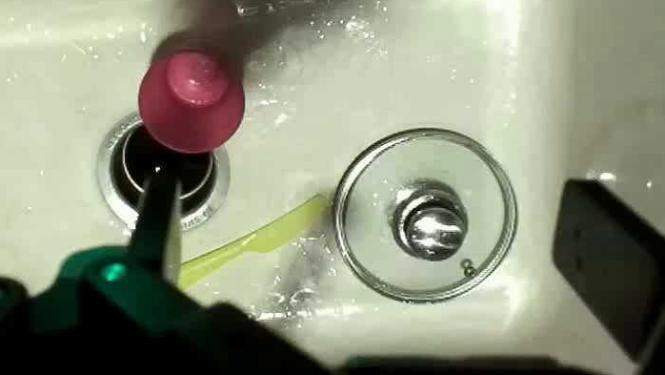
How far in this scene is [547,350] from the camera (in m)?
0.64

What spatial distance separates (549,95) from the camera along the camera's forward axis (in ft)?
1.89

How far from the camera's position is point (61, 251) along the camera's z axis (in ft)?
1.92

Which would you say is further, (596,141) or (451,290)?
(451,290)

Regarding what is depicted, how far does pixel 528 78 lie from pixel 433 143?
0.291 ft

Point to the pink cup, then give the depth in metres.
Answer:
(191, 116), 0.474 metres

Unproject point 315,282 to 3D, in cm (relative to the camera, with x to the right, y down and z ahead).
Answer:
(-1.6, 8.3, 62.4)

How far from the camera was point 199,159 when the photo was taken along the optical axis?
582 mm

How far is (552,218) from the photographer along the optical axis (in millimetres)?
613

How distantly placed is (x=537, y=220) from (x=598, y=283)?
48.3 centimetres

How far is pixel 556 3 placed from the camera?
55.1cm

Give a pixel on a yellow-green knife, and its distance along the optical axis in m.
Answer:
(256, 241), 0.606 m

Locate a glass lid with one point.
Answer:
(427, 217)

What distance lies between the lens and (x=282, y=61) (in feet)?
1.84

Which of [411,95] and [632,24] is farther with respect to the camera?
[411,95]

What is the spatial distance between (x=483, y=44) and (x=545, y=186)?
0.420ft

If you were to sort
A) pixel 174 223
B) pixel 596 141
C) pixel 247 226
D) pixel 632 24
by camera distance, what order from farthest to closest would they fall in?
1. pixel 247 226
2. pixel 596 141
3. pixel 632 24
4. pixel 174 223

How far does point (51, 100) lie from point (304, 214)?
232 mm

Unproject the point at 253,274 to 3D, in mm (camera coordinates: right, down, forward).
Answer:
(-70, 76, 615)

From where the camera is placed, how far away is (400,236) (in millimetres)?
587
